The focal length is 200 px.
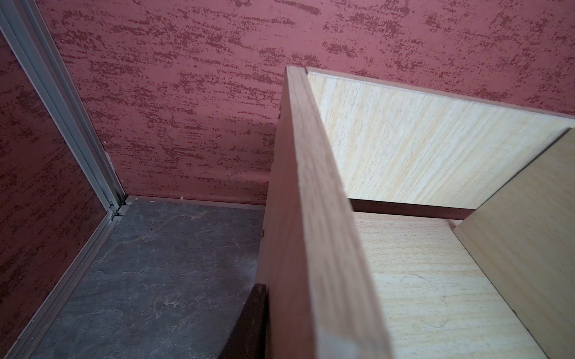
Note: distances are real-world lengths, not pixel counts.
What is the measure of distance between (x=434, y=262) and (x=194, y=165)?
0.445m

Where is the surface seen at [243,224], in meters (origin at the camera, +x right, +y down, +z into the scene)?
(-0.098, 0.100, 0.463)

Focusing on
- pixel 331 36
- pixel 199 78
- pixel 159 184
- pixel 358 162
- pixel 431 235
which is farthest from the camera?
pixel 159 184

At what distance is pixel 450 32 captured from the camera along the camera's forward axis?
1.017ft

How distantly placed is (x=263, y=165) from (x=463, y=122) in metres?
0.370

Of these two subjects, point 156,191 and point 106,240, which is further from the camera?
point 156,191

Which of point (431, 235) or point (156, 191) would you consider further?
point (156, 191)

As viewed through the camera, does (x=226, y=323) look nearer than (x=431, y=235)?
No

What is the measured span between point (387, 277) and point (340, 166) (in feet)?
0.295

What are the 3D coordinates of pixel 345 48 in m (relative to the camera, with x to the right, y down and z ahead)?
(0.095, -0.191, 0.318)

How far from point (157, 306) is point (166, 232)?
0.134m

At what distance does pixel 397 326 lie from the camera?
13.3 centimetres

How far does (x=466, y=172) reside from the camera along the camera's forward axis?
160 mm

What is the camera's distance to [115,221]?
16.92 inches

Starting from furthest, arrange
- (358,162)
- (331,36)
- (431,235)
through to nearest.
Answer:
(331,36) → (431,235) → (358,162)

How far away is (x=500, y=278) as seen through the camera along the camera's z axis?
0.163 meters

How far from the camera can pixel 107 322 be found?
30.2cm

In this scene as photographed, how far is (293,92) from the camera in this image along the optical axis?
0.295 feet

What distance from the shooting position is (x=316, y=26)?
0.297 meters

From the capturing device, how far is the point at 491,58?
33.8cm

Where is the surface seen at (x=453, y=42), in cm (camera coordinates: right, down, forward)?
(26.6, -20.2, 31.8)

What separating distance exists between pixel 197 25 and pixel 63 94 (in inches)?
9.41

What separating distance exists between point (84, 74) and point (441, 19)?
0.563m
